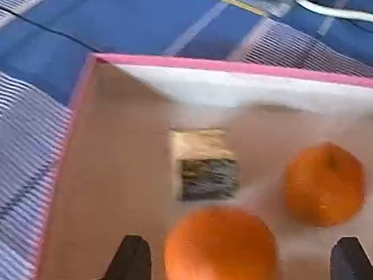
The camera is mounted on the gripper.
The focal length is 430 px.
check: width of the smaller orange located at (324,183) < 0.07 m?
yes
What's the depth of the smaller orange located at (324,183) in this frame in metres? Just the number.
0.183
